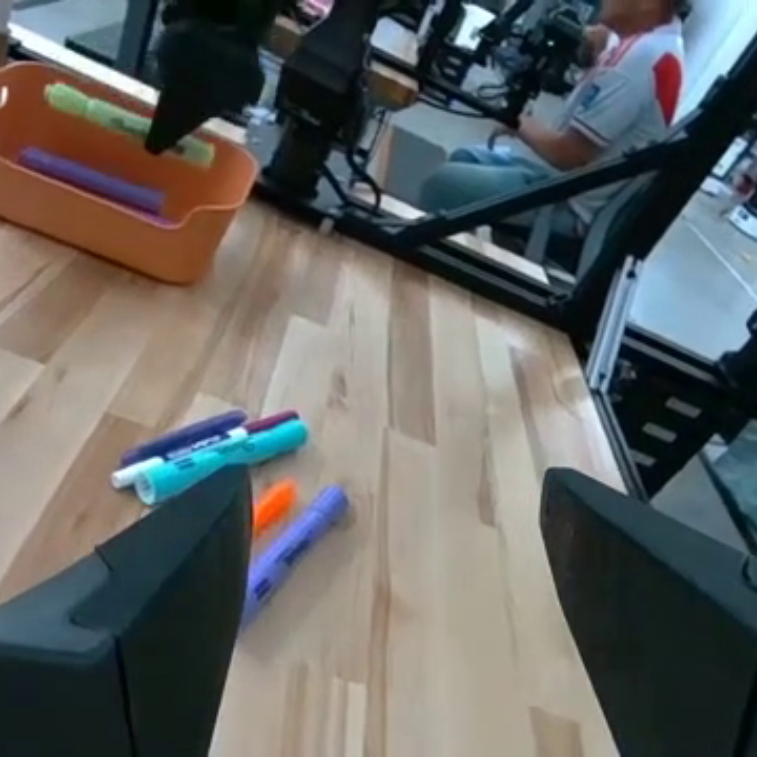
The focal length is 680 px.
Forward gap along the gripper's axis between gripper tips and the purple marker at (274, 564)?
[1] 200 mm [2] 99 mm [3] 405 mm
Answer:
[1] 200 mm
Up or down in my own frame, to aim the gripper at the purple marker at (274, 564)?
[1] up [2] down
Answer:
[2] down
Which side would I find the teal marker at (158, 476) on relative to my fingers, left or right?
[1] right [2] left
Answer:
[2] left
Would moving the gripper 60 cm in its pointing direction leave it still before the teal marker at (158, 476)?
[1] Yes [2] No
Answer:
[2] No
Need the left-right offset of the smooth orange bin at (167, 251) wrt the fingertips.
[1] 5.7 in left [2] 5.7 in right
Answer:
[1] 5.7 in left
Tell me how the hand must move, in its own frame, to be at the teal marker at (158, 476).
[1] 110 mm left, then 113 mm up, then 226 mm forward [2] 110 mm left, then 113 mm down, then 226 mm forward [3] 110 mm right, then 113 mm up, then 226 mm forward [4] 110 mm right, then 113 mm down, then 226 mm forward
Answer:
[2] 110 mm left, then 113 mm down, then 226 mm forward
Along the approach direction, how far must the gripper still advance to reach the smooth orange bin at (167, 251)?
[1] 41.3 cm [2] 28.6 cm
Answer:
[1] 41.3 cm
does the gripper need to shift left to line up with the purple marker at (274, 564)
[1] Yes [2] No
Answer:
[1] Yes
